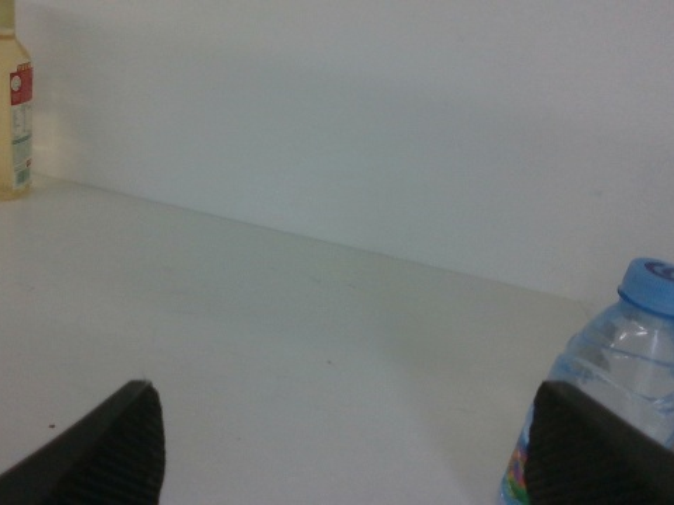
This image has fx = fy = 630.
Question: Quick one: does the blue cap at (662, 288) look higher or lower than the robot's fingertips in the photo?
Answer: In the photo, the blue cap at (662, 288) appears higher than the robot's fingertips.

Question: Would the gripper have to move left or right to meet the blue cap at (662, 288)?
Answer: My answer: right.

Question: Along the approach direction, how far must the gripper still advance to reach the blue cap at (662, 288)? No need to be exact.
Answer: 13 cm.

